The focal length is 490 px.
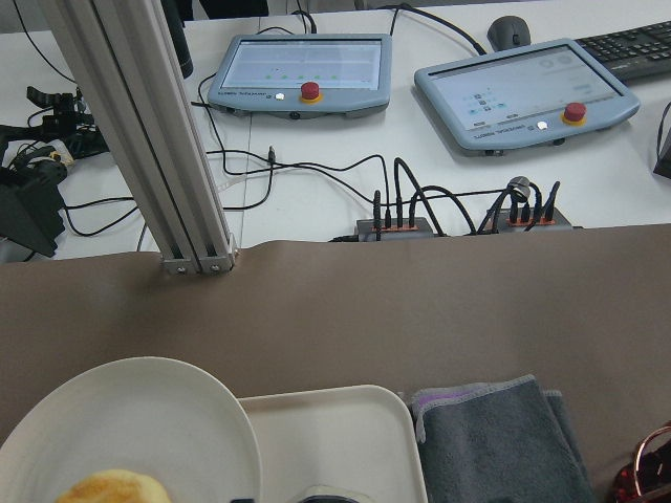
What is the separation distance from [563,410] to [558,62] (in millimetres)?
644

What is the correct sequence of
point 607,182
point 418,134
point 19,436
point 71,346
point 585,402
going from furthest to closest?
1. point 418,134
2. point 607,182
3. point 71,346
4. point 585,402
5. point 19,436

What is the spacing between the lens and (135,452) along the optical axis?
369 millimetres

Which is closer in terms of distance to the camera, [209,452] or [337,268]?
[209,452]

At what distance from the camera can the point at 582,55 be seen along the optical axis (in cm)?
81.2

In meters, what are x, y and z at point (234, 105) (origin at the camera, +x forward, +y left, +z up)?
(0.772, 0.161, 0.236)

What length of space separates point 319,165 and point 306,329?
1.138ft

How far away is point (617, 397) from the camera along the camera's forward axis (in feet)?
1.295

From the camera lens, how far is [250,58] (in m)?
0.853

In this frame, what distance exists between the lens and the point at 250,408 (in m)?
0.394

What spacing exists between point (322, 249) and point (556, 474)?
0.277m

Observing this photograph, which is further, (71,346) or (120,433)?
(71,346)

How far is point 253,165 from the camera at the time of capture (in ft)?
2.393

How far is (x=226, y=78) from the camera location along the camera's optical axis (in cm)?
81.4

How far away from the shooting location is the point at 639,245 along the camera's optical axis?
1.597ft

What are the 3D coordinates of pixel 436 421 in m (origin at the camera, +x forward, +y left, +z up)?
(0.371, -0.077, -0.128)

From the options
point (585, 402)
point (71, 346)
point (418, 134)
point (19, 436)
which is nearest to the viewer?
point (19, 436)

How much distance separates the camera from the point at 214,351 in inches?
16.92

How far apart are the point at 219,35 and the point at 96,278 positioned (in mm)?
659

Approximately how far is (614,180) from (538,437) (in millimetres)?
464

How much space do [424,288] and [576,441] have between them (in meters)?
0.175

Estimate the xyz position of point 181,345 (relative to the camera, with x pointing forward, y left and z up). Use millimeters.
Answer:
(434, 137, -81)

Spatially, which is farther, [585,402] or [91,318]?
[91,318]
